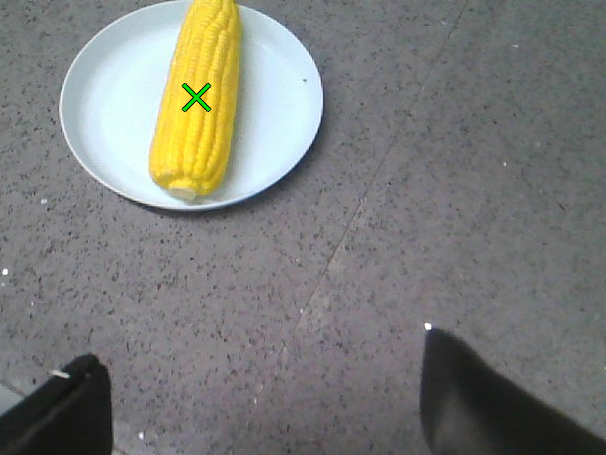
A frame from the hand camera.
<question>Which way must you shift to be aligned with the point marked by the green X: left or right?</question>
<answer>Left</answer>
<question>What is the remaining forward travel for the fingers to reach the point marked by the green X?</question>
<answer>0.258 m</answer>
